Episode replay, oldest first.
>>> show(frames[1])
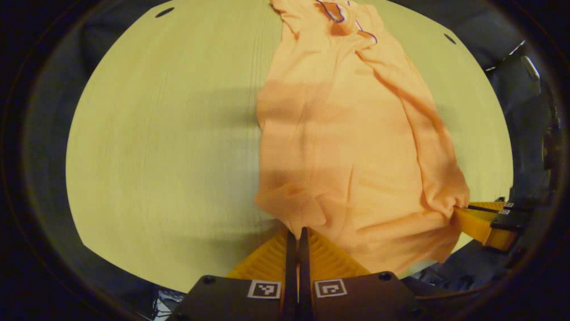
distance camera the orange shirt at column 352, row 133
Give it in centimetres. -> 17.2 centimetres
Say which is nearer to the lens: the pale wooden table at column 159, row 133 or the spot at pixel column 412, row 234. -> the spot at pixel column 412, row 234
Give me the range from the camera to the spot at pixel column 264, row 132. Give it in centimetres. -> 17.2 centimetres
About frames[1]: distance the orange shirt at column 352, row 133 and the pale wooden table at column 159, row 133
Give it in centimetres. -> 21.6 centimetres
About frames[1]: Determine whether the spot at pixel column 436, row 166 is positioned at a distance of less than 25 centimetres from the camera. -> yes
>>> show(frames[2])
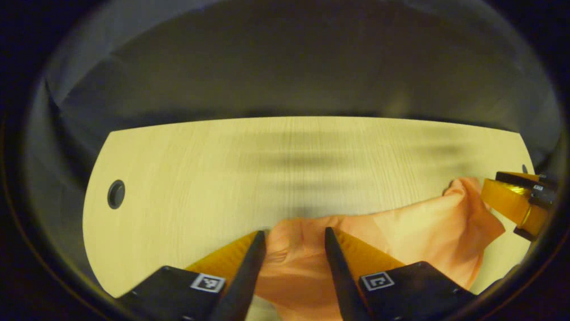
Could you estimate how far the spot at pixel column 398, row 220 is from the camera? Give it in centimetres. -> 19.1 centimetres
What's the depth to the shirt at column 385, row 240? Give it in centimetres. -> 18.1 centimetres
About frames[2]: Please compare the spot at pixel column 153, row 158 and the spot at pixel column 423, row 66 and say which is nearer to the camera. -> the spot at pixel column 423, row 66
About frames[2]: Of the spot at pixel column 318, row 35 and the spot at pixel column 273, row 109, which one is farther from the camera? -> the spot at pixel column 273, row 109
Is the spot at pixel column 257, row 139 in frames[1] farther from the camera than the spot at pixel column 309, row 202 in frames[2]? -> no
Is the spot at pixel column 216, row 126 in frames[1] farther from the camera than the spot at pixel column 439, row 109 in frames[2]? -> no
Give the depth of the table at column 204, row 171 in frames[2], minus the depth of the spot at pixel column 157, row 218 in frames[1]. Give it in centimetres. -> 8.7 centimetres
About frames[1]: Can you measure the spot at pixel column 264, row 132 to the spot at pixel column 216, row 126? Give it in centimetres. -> 5.3 centimetres
